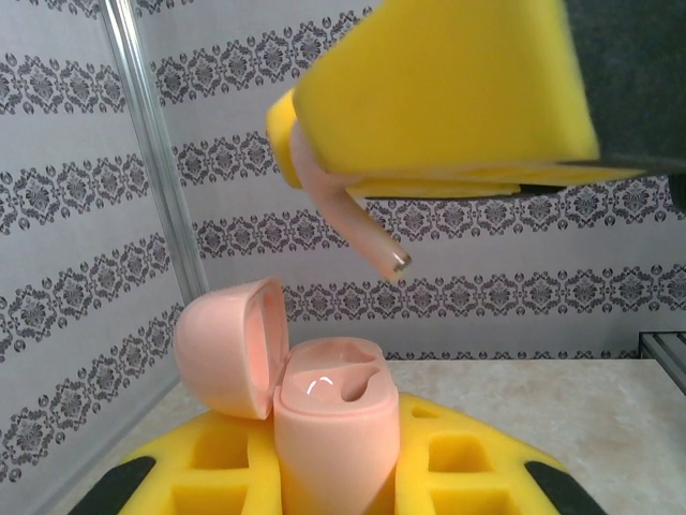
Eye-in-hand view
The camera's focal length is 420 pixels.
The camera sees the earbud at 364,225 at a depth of 7.2 centimeters.
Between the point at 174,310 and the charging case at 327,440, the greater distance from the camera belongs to the point at 174,310.
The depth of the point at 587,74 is 5.3 centimeters.
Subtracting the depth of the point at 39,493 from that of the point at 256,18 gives 11.1 centimeters.
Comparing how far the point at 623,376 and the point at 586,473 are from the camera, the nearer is the point at 586,473.
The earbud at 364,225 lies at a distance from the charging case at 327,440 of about 3.4 centimeters.
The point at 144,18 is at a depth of 65.7 centimeters.
